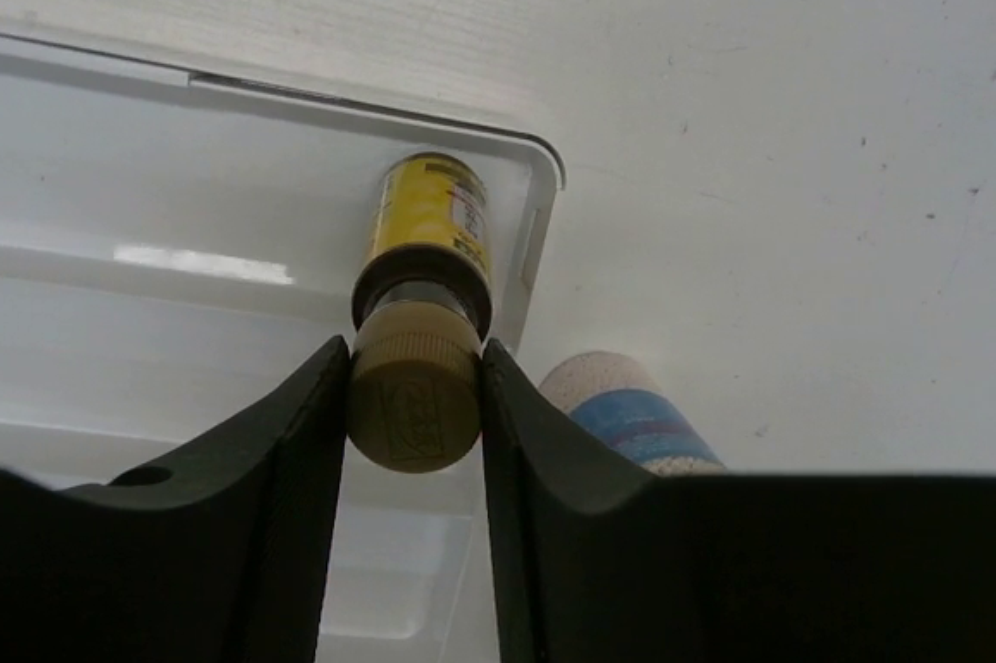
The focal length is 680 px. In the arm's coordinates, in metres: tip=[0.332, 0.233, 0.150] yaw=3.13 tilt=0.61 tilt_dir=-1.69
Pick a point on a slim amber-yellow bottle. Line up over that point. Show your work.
Slim amber-yellow bottle: pixel (431, 216)
Where the gripper would land: (416, 355)
Offset right in the image: about 0.006 m
Offset up in the image: about 0.021 m
Image right, in the arm's axes = (cos(yaw), sin(yaw)) = (cos(3.13), sin(3.13)) = (-1.000, 0.012)
Image up, in the arm's axes = (-sin(yaw), cos(yaw)) = (-0.012, -1.000)
Move = offset right * image right + offset up * image up = 0.006 * (-1.000, 0.012) + 0.021 * (-0.012, -1.000) = (-0.006, -0.021) m
New position = tip + move = (0.332, 0.233) + (-0.006, -0.021) = (0.326, 0.212) m
Length of the move = sqrt((-0.006)^2 + (-0.021)^2) = 0.022 m
Lined up before the move (within 0.02 m)? 0.022 >= 0.02, so no
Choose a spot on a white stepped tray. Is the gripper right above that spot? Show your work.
White stepped tray: pixel (152, 167)
Where the gripper would land: (416, 355)
Offset right in the image: about -0.097 m
Offset up in the image: about 0.026 m
Image right, in the arm's axes = (cos(yaw), sin(yaw)) = (cos(3.13), sin(3.13)) = (-1.000, 0.012)
Image up, in the arm's axes = (-sin(yaw), cos(yaw)) = (-0.012, -1.000)
Move = offset right * image right + offset up * image up = -0.097 * (-1.000, 0.012) + 0.026 * (-0.012, -1.000) = (0.097, -0.027) m
New position = tip + move = (0.332, 0.233) + (0.097, -0.027) = (0.429, 0.206) m
Length of the move = sqrt(0.097^2 + (-0.027)^2) = 0.101 m
Lined up (within 0.02 m)? 0.101 >= 0.02, so no
